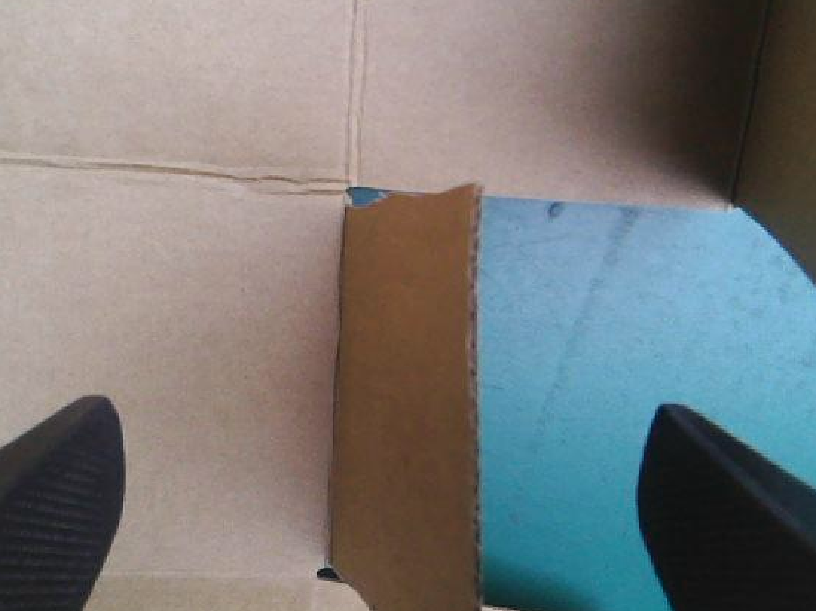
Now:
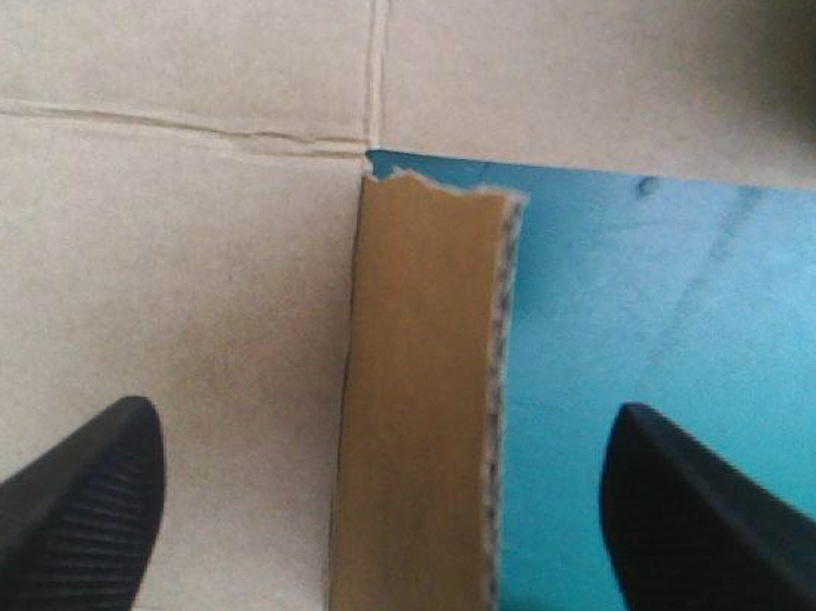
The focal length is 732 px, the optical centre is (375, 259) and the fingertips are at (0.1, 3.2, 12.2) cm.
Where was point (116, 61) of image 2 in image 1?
[153, 125]
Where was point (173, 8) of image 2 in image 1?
[200, 85]
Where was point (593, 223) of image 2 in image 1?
[518, 239]
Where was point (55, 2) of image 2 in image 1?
[107, 81]
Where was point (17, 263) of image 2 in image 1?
[68, 286]
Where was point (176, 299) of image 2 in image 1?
[199, 309]
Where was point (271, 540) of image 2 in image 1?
[280, 504]
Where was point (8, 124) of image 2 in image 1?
[64, 175]
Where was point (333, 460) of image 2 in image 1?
[329, 433]
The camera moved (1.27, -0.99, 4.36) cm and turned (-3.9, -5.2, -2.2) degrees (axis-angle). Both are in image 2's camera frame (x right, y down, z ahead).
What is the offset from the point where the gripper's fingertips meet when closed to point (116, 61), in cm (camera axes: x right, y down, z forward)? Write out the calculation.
Match in image 1: (153, 125)
Lens distortion: small
Corrected for the turn = (153, 125) rotated by (3.9, 5.2, 2.2) degrees = (227, 69)
Shift in x = 227 - 116 = 111 px
Pixels from centre = 227 - 375 = -148 px
Depth = (focal length * move right - pixels from centre * move ahead) / shift = (732 * 1.27 - (-148) * 4.36) / 111 = (929.64 - (-645.28)) / 111 = 1574.92 / 111 = 14.2 cm
Right of the camera = (x - centre x) * depth / focal length = (116 - 375) * 14.2 / 732 = -5.0 cm
Down from the camera = (y - centre y) * depth / focal length = (61 - 259) * 14.2 / 732 = -3.8 cm
Offset = (right, down, depth) - fingertips = (-5.0, -3.8, 14.2) - (0.1, 3.2, 12.2) = (-5.1, -7.0, 2.0) cm
If I closed now, would that point be between the fingertips? no
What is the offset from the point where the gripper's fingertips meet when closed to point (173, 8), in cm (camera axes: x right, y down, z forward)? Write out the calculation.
Match in image 1: (200, 85)
Lens distortion: small
Corrected for the turn = (200, 85) rotated by (3.9, 5.2, 2.2) degrees = (274, 29)
Shift in x = 274 - 173 = 101 px
Pixels from centre = 274 - 375 = -101 px
Depth = (focal length * move right - pixels from centre * move ahead) / shift = (732 * 1.27 - (-101) * 4.36) / 101 = (929.64 - (-440.36)) / 101 = 1370 / 101 = 13.6 cm
Right of the camera = (x - centre x) * depth / focal length = (173 - 375) * 13.6 / 732 = -3.8 cm
Down from the camera = (y - centre y) * depth / focal length = (8 - 259) * 13.6 / 732 = -4.7 cm
Offset = (right, down, depth) - fingertips = (-3.8, -4.7, 13.6) - (0.1, 3.2, 12.2) = (-3.9, -7.9, 1.4) cm
If I closed now, would that point be between the fingertips? no
